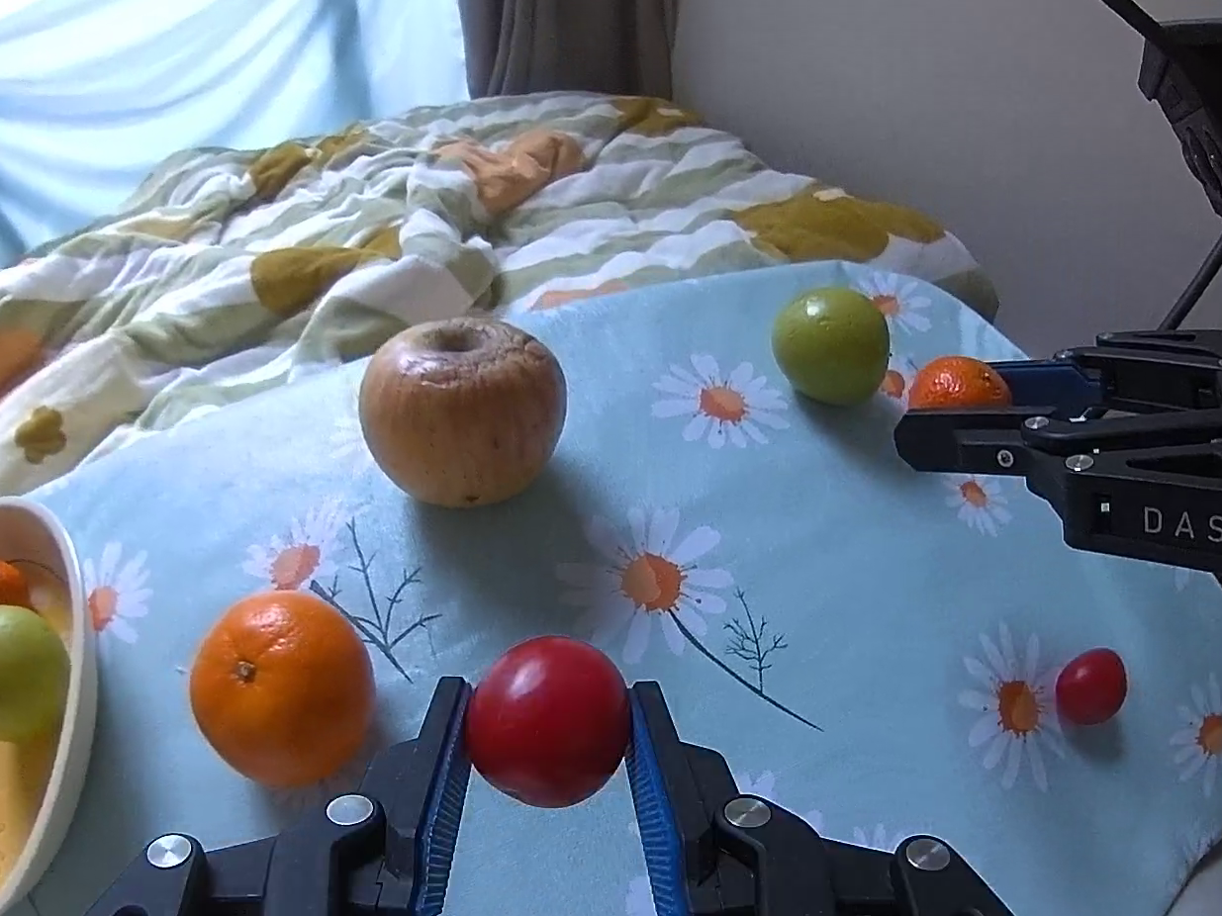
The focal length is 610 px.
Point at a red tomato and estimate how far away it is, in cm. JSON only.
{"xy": [547, 719], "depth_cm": 10.3}
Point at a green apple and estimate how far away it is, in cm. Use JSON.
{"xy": [832, 345], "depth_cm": 22.7}
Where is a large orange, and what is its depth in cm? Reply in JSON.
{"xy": [283, 689], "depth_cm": 14.8}
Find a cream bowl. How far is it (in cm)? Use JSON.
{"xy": [65, 650], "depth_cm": 17.5}
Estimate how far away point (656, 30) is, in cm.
97.5
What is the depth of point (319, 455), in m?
0.250
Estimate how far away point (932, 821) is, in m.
0.159
